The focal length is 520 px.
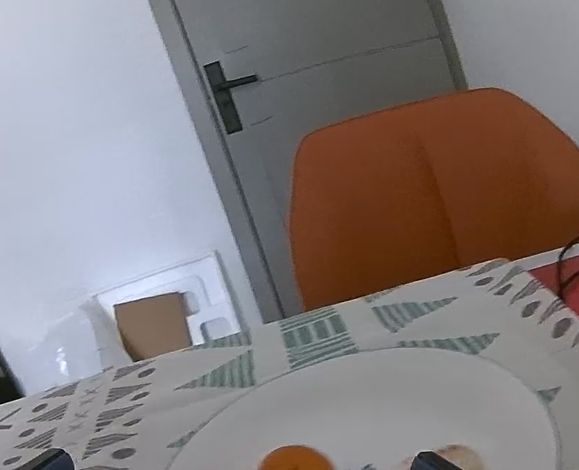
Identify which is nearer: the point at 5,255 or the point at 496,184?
the point at 496,184

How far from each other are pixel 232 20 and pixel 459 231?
3.786 ft

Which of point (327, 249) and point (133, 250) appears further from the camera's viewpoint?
point (133, 250)

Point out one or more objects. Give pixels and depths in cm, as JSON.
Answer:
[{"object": "white plate", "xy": [469, 397], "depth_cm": 27.3}]

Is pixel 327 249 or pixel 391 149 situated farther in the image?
pixel 391 149

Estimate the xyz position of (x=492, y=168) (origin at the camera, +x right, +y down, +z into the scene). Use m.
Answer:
(0.304, -0.108, 0.749)

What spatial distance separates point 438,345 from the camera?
38.3 cm

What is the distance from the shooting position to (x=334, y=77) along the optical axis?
1.643 m

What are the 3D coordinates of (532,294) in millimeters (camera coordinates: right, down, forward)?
(198, 41, 393)

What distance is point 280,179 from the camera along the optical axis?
1.704 m

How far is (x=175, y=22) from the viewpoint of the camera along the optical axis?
1.570m

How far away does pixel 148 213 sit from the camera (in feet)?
5.625

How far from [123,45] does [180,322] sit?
0.955 m

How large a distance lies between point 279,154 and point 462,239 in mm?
1006

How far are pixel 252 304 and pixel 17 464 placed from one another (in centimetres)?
141.4

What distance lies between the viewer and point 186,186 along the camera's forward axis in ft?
5.593

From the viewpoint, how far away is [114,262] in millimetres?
1746

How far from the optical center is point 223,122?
165.8 centimetres
